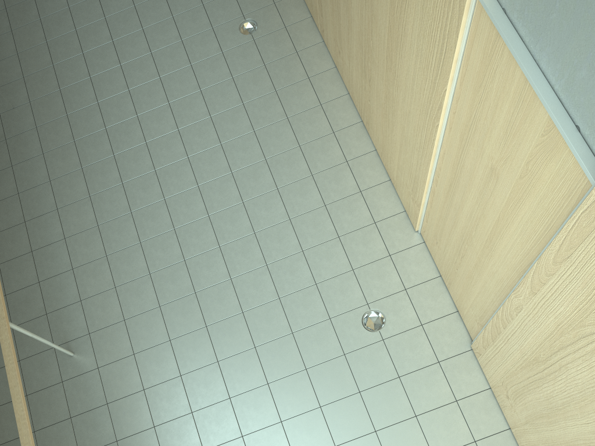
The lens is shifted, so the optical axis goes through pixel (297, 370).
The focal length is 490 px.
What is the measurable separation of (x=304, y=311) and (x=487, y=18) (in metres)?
2.29

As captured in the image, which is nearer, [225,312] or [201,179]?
[225,312]

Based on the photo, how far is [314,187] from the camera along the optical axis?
4264 mm

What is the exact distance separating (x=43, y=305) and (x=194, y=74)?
2.61m

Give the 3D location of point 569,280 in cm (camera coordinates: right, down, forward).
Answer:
(119, -40, 217)

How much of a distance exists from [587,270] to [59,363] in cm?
385

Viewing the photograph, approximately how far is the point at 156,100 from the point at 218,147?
2.79 ft

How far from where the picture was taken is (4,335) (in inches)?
130

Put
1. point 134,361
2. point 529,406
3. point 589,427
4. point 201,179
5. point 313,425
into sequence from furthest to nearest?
1. point 201,179
2. point 134,361
3. point 313,425
4. point 529,406
5. point 589,427

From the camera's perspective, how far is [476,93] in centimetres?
240

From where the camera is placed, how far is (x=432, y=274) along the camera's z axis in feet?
13.0

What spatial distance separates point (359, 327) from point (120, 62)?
3.61 meters

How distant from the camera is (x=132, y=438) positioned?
12.9ft

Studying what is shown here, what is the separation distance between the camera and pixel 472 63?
92.1 inches

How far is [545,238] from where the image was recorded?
2.29m

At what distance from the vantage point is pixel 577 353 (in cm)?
232

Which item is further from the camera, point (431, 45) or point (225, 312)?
point (225, 312)

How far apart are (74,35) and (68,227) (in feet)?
7.12

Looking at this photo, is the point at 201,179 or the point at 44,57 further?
the point at 44,57

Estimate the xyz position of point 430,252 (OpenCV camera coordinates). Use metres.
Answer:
(1.07, -0.95, 3.96)

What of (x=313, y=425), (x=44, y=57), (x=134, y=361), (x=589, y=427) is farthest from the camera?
(x=44, y=57)

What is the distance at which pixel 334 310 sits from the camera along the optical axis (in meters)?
3.98

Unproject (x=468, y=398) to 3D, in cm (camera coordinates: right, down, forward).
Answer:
(128, 21, 369)
